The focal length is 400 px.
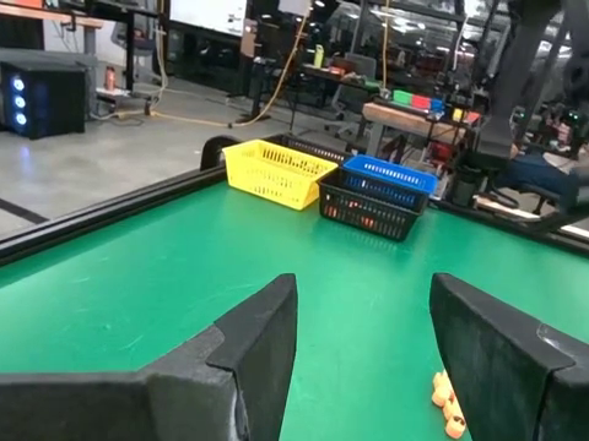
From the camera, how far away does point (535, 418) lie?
0.058 m

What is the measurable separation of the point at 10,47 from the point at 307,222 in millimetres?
4175

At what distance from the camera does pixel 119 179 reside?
310.6 cm

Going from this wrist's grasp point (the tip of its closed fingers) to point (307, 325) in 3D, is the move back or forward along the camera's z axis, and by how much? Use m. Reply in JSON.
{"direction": "forward", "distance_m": 0.268}

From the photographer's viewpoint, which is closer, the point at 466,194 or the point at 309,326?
the point at 309,326

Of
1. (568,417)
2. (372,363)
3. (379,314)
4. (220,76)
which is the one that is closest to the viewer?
(568,417)

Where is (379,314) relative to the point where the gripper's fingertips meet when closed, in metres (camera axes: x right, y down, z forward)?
(0.070, 0.078, 0.303)

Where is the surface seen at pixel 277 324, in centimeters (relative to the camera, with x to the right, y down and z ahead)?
(-0.3, 2.1, 8.1)

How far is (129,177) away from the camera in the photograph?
10.385ft

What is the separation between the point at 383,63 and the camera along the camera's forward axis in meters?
3.741

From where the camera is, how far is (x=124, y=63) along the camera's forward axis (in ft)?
15.123

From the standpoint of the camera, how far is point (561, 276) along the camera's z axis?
574mm

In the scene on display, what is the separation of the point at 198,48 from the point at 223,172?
182.62 inches

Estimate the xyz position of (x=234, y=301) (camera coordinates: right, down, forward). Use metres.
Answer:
(-0.056, 0.079, 0.391)

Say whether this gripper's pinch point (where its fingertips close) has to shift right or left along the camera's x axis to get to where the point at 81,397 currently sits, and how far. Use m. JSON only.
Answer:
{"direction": "left", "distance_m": 0.039}

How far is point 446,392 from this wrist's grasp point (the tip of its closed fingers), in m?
0.260

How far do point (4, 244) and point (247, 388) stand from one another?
1.325 ft

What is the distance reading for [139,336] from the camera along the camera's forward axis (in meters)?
0.328

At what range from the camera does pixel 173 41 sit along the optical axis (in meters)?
4.809

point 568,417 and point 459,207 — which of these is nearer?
point 568,417

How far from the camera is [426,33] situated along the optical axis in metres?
3.613

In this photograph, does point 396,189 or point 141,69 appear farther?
point 141,69

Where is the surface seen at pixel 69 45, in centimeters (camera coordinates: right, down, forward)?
(-206.5, -161.4, 385.4)

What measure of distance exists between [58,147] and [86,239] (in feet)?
11.624

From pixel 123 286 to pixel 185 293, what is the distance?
5.6 centimetres

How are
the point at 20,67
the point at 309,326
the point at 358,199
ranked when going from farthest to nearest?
the point at 20,67, the point at 358,199, the point at 309,326

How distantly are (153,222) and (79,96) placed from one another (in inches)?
150.73
